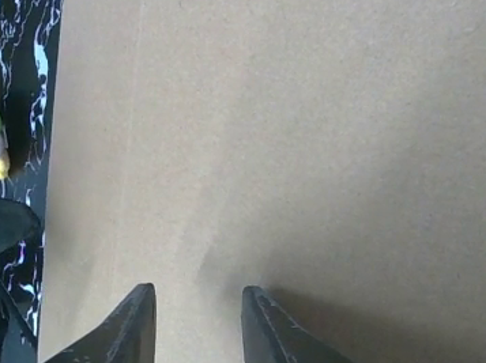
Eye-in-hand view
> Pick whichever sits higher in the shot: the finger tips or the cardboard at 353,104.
The cardboard at 353,104.
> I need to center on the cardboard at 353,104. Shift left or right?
Right.
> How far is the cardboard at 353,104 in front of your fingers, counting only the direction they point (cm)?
Approximately 1.7cm.
